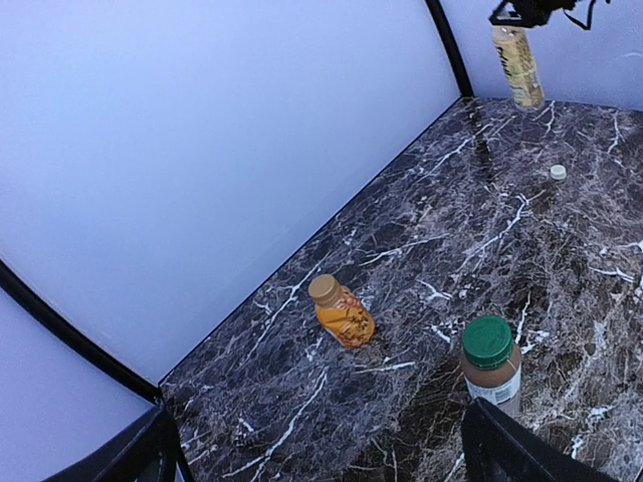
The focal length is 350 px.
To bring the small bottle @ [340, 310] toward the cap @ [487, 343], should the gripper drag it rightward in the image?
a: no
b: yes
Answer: b
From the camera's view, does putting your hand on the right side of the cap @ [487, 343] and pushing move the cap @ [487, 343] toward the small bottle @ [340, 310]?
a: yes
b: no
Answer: a
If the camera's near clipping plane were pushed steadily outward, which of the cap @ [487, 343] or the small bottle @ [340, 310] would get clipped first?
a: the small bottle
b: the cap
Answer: b
